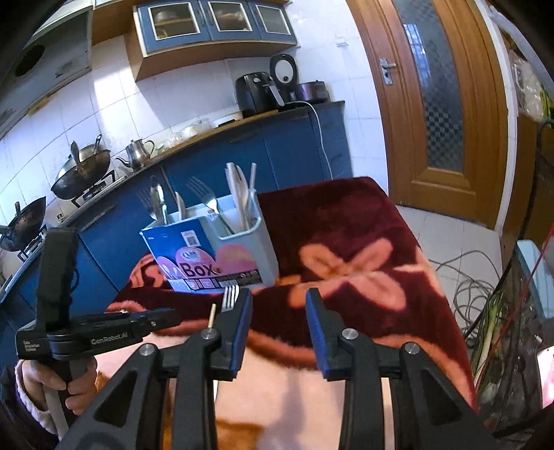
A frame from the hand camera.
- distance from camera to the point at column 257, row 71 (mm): 1231
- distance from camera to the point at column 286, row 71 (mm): 1186
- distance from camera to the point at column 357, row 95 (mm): 1103
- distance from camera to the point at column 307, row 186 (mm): 521
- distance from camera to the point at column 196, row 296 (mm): 302
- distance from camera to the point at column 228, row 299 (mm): 276
